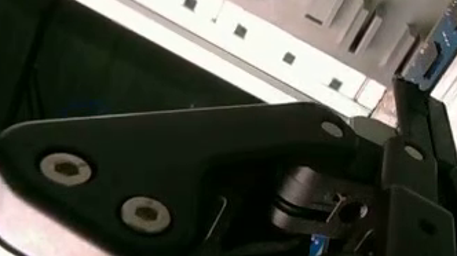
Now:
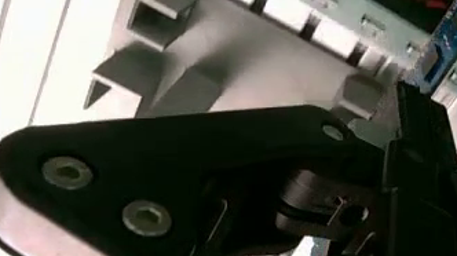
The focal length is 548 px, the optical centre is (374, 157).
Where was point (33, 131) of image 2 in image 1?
on the gripper
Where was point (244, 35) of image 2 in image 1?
out of view
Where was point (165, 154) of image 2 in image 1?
on the gripper
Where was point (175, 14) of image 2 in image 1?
out of view
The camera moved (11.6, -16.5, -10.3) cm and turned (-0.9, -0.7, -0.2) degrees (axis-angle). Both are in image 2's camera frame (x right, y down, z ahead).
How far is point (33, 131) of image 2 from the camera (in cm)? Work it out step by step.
Same point in image 1: it moves with the camera, so can't triangulate
Estimated depth: about 7.8 cm
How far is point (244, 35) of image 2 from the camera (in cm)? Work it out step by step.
Same point in image 1: out of view, so can't triangulate
Estimated depth: about 39.7 cm
